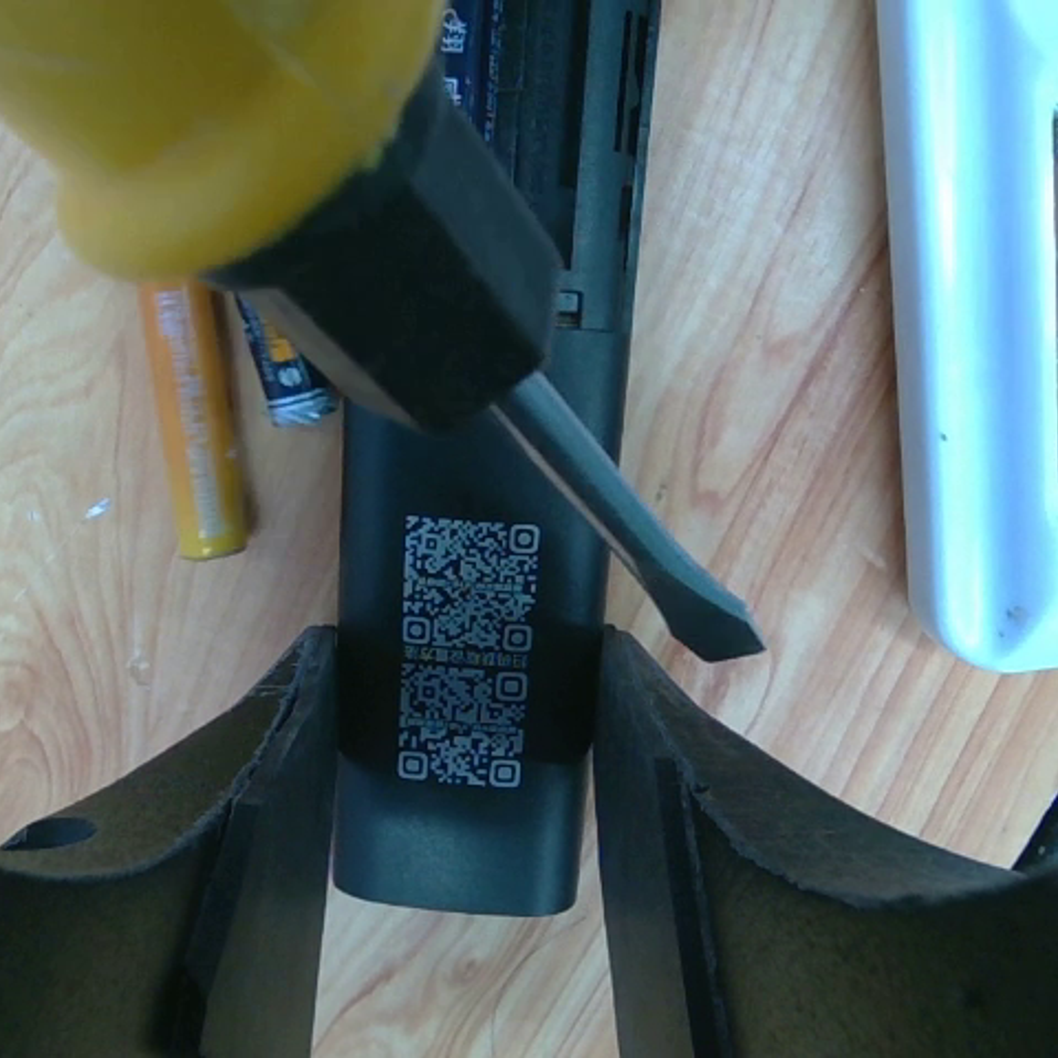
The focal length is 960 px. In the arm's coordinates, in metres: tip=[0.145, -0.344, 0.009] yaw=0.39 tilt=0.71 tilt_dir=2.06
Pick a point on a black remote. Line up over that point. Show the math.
Black remote: pixel (444, 474)
Where the gripper would land: (471, 649)
Gap right in the picture ~ -0.002 m
Gap up in the picture ~ 0.029 m
Picture right, in the arm's axes = (cos(yaw), sin(yaw)) = (cos(0.39), sin(0.39)) = (0.925, 0.380)
Picture up, in the arm's axes = (-sin(yaw), cos(yaw)) = (-0.380, 0.925)
Move = gap right * picture right + gap up * picture up = -0.002 * (0.925, 0.380) + 0.029 * (-0.380, 0.925) = (-0.013, 0.026) m
Goal = tip + move = (0.145, -0.344) + (-0.013, 0.026) = (0.132, -0.318) m
Length of the move = sqrt((-0.013)**2 + 0.026**2) = 0.029 m
Lined up already (within 0.02 m)? 0.029 >= 0.02, so no
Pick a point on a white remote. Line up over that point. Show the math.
White remote: pixel (962, 439)
Where the gripper would land: (471, 649)
Gap right in the picture ~ 0.066 m
Gap up in the picture ~ 0.034 m
Picture right, in the arm's axes = (cos(yaw), sin(yaw)) = (cos(0.39), sin(0.39)) = (0.925, 0.380)
Picture up, in the arm's axes = (-sin(yaw), cos(yaw)) = (-0.380, 0.925)
Move = gap right * picture right + gap up * picture up = 0.066 * (0.925, 0.380) + 0.034 * (-0.380, 0.925) = (0.048, 0.057) m
Goal = tip + move = (0.145, -0.344) + (0.048, 0.057) = (0.193, -0.287) m
Length of the move = sqrt(0.048**2 + 0.057**2) = 0.075 m
Lined up already (within 0.02 m)? 0.075 >= 0.02, so no
